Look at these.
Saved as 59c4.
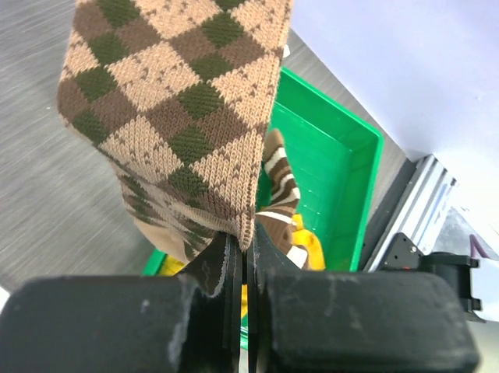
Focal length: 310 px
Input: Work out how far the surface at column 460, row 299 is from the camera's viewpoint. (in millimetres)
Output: 354
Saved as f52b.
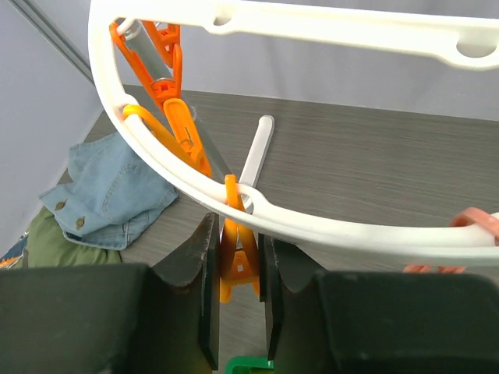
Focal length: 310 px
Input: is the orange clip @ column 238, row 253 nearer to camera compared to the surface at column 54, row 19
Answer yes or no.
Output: yes
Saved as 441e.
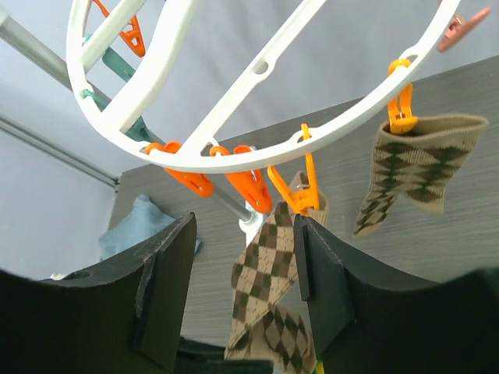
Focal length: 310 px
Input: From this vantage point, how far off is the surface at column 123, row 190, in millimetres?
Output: 932
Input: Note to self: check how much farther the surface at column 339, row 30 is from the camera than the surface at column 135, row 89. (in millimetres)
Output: 277
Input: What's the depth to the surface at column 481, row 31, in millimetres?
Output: 519
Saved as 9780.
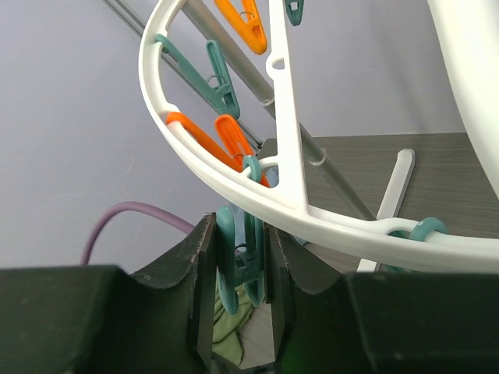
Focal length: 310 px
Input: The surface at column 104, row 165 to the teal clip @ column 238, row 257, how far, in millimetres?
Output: 759
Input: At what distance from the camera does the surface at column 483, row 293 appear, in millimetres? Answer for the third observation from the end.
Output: 34
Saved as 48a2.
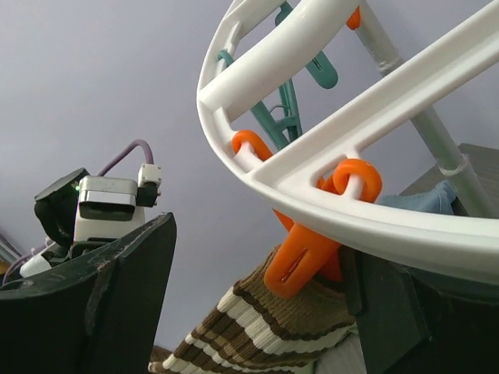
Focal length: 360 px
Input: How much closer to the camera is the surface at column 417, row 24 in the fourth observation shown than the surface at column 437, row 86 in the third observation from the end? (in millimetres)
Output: 138
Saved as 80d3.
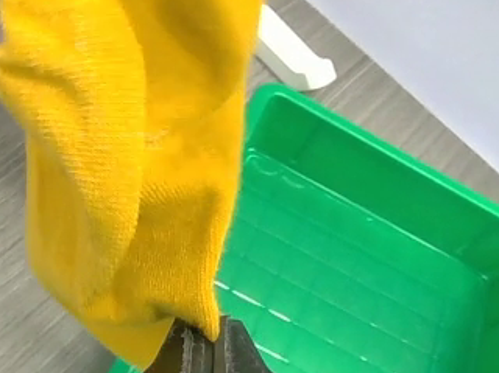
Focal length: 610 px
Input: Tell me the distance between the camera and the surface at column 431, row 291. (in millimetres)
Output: 459
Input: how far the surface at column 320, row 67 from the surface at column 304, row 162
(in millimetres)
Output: 93
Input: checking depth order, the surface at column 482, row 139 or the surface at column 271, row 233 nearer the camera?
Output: surface at column 271, row 233
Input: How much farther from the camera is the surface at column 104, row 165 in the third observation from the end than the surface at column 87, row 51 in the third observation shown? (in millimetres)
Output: 506
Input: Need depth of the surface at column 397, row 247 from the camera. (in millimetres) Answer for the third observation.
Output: 502
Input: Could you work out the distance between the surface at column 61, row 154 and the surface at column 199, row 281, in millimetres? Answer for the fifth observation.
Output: 470
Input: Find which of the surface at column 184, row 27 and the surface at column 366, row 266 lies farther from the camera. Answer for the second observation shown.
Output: surface at column 184, row 27
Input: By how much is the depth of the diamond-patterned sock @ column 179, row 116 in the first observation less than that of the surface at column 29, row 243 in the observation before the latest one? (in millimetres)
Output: 797
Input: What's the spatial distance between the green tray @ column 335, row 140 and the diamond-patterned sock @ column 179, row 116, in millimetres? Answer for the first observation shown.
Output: 469
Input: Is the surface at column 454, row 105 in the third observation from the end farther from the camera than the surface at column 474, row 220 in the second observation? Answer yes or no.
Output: yes
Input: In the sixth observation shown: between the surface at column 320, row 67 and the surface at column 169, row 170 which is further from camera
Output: surface at column 320, row 67
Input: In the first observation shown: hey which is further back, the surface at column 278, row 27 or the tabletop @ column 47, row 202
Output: tabletop @ column 47, row 202
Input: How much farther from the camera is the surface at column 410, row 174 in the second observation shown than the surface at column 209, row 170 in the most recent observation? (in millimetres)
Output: 405
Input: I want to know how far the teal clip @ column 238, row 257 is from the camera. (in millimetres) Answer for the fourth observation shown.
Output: 124
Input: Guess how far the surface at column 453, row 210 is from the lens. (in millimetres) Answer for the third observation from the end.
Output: 516
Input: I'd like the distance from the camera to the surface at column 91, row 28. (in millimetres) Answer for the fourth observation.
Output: 729
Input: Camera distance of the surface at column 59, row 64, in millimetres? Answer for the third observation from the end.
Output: 697
